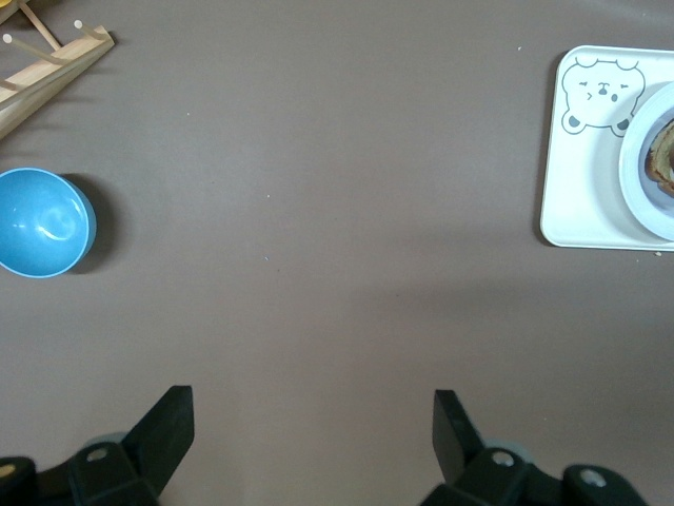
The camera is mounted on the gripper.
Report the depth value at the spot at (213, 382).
Around 23.0 inches
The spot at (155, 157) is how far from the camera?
Around 21.3 inches
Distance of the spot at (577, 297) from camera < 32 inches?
Yes
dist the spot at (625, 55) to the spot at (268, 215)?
Around 20.8 inches
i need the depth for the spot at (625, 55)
Around 21.5 inches
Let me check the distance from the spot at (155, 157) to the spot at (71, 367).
Around 12.6 inches
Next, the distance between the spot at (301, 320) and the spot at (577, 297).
Around 15.8 inches
